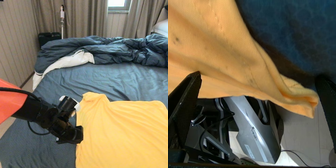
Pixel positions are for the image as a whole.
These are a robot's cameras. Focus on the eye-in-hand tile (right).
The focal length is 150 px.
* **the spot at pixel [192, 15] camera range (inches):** 3.4
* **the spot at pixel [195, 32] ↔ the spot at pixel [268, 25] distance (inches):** 1.8
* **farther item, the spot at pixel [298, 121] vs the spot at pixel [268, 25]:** spot at pixel [298, 121]
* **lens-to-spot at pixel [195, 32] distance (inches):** 3.7
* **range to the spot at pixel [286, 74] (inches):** 4.4
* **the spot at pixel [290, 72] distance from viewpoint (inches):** 4.4
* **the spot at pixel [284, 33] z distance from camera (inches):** 3.6
